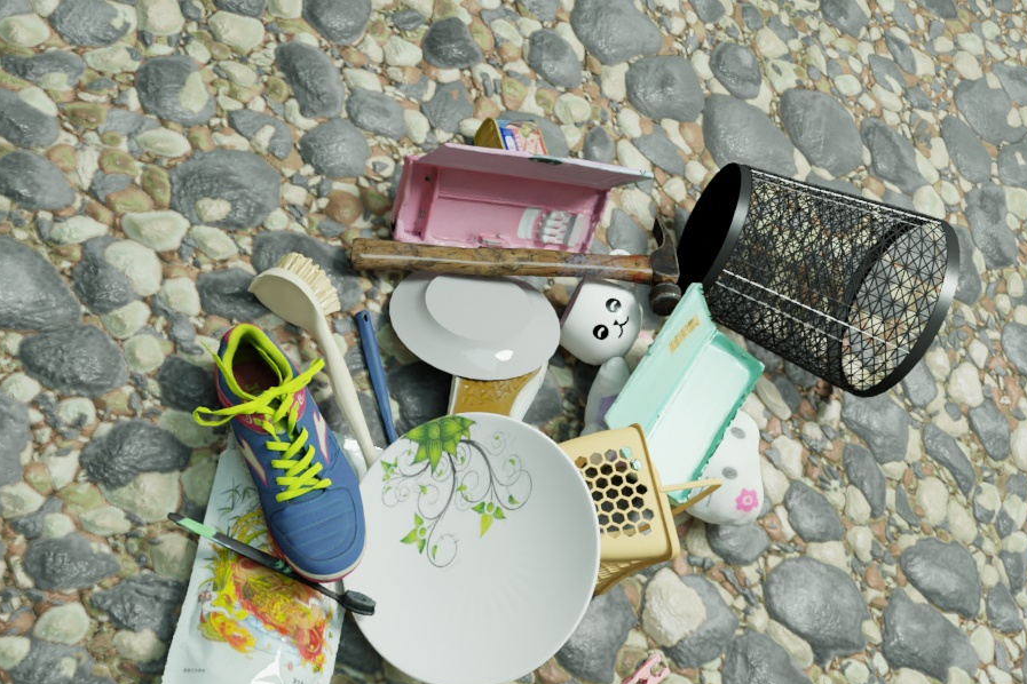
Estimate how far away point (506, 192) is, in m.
1.04
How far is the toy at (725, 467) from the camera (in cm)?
108.4
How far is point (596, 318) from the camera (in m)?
1.06
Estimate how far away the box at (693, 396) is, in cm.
103.0
